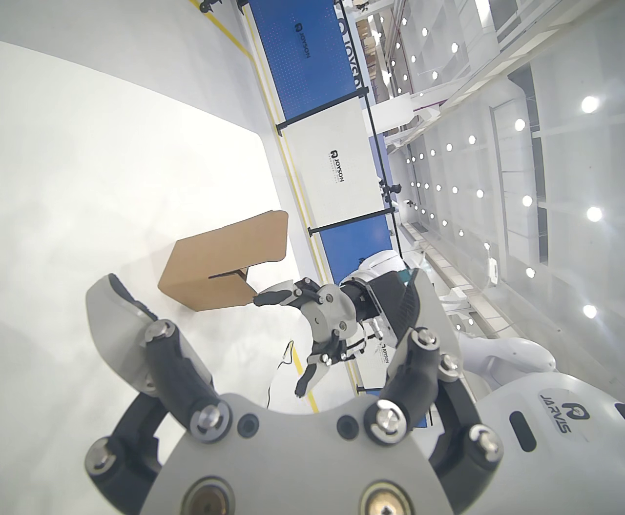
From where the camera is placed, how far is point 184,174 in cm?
37.9

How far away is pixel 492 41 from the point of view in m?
3.402

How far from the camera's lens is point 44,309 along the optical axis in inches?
7.10

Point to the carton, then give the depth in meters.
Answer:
[219,263], 0.273 meters

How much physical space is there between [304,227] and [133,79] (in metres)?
2.384

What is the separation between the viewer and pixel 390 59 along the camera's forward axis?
5710mm

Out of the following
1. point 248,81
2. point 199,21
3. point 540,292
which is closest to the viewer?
point 199,21

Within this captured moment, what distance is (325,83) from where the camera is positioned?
2.546 meters

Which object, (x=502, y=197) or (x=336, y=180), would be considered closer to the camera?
(x=336, y=180)

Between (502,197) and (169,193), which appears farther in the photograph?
(502,197)

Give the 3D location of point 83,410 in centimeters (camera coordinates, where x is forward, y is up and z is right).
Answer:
(19.1, -13.3, -19.2)

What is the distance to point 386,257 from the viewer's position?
0.386 meters

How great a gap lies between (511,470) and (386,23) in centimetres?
800.3

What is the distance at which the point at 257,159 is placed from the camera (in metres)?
0.673

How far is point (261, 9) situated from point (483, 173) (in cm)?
523.6

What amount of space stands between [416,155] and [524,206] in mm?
3032

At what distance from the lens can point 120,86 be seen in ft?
0.940

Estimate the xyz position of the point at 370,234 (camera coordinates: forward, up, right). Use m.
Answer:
(3.042, 0.359, 0.940)
